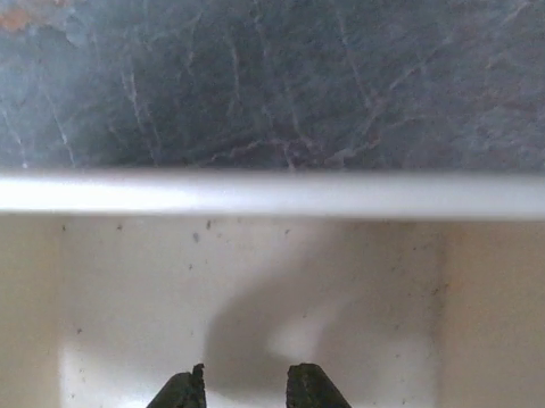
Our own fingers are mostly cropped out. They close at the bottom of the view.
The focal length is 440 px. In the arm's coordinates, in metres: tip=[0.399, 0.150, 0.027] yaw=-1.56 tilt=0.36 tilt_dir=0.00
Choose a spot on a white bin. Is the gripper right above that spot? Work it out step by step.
White bin: at (27, 332)
Spot straight below the gripper: (235, 374)
Error right in the image ≈ -0.045 m
Error up in the image ≈ 0.012 m
Image right, in the arm's axes = (cos(yaw), sin(yaw)) = (cos(-1.56), sin(-1.56)) = (0.011, -1.000)
Image up, in the arm's axes = (-sin(yaw), cos(yaw)) = (1.000, 0.011)
Move = error right · image right + error up · image up = -0.045 · (0.011, -1.000) + 0.012 · (1.000, 0.011) = (0.012, 0.045) m
Goal = tip + move = (0.399, 0.150) + (0.012, 0.045) = (0.411, 0.195) m
Distance to move = √(0.012² + 0.045²) = 0.047 m
Lined up (within 0.02 m)? 0.047 ≥ 0.02, so no
